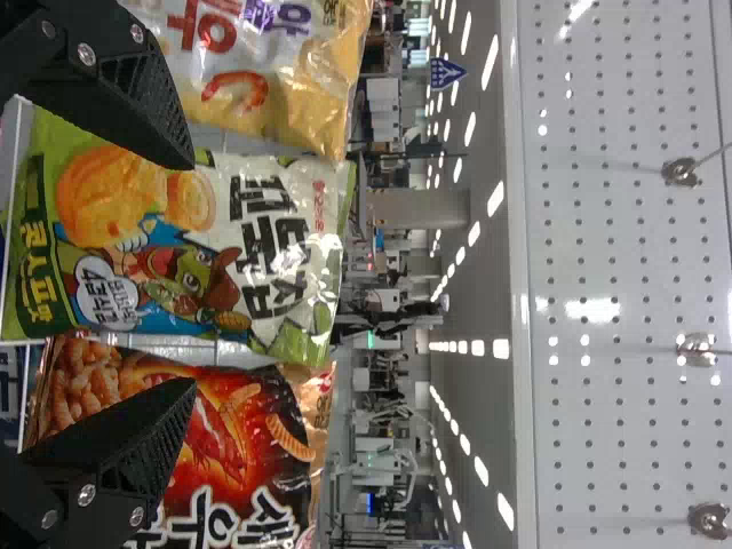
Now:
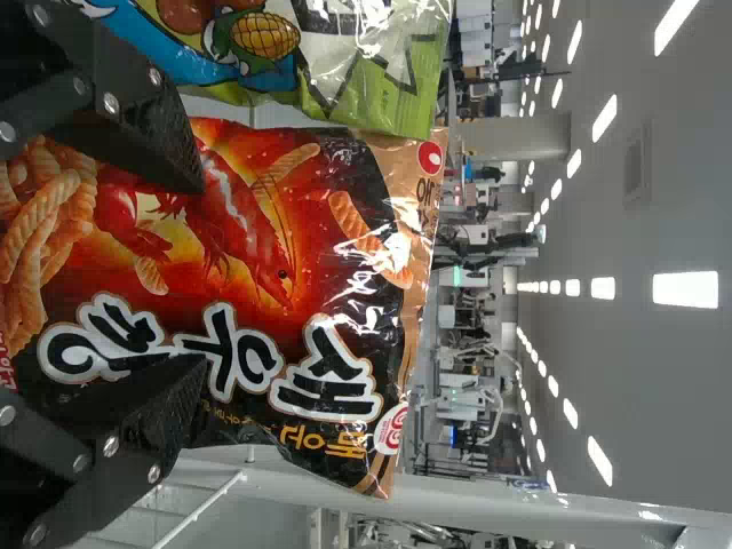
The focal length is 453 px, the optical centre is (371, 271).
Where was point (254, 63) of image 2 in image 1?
[225, 330]
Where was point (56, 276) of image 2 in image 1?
hidden
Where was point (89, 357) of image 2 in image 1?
hidden
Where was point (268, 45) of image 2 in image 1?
[233, 324]
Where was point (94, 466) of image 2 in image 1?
on the gripper
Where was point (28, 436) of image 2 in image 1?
on the gripper
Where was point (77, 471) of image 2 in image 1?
on the gripper
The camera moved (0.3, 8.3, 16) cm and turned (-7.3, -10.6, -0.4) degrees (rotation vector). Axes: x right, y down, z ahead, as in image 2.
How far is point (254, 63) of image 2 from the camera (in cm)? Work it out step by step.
In image 1: (225, 330)
Lens distortion: small
Without the rotation = (225, 330) rotated by (7.3, 10.6, 0.4) degrees = (314, 270)
Shift in y = 270 - 63 = 207 px
Pixels from centre = 270 - 271 = -1 px
Depth = (focal length × move down - pixels from centre × move ahead) / shift = (453 × 8.3 - (-1) × 16) / 207 = (3759.9 - (-16)) / 207 = 3775.9 / 207 = 18.2 cm
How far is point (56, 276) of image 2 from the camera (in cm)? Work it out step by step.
In image 1: hidden, so can't triangulate
Depth ≈ 17.1 cm
